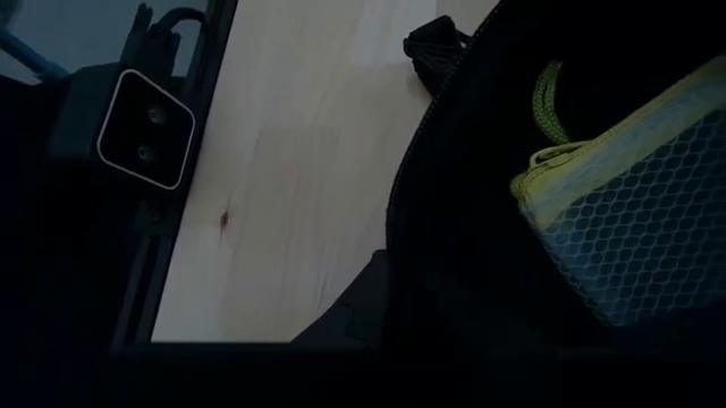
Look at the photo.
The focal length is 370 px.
[INFO] depth reading for the spot at (387, 252): 10.4 cm
[INFO] the spot at (224, 185) camera range: 17.9 cm
[INFO] the spot at (218, 101) depth value: 19.6 cm
[INFO] the spot at (284, 268) camera depth: 15.6 cm
[INFO] the spot at (276, 125) z-depth: 18.4 cm
